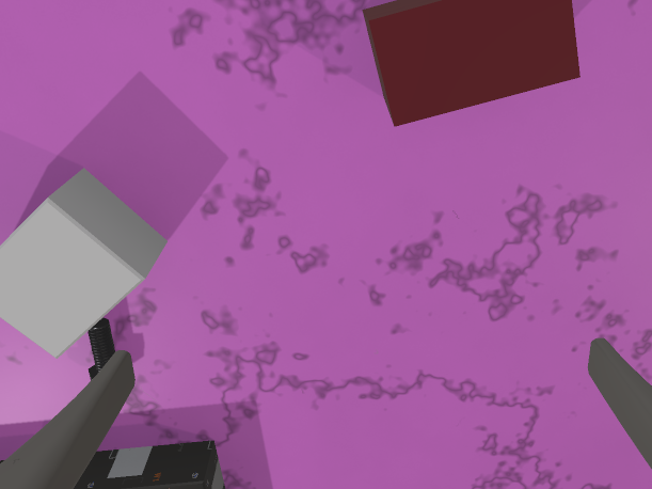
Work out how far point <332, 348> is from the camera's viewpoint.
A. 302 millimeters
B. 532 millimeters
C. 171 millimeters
A
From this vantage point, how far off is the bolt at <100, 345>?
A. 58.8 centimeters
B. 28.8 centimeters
B
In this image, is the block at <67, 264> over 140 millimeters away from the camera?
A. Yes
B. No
A
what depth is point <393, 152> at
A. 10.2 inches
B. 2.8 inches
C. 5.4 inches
A
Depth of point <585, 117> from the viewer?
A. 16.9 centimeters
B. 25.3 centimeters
B
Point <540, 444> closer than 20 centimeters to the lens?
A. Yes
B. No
B
